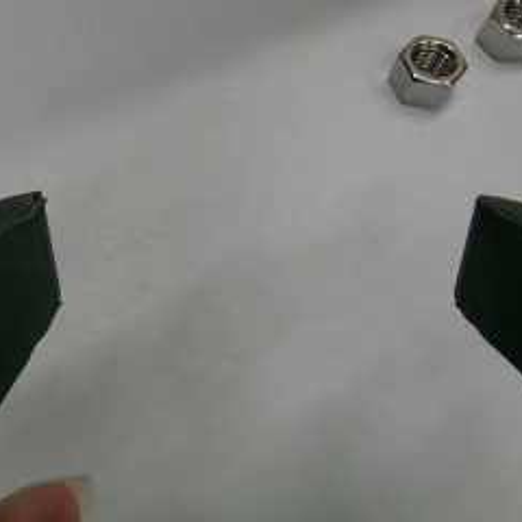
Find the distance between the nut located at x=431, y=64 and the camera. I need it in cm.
16.3 centimeters, roughly.
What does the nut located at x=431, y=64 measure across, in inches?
About 0.8 inches.
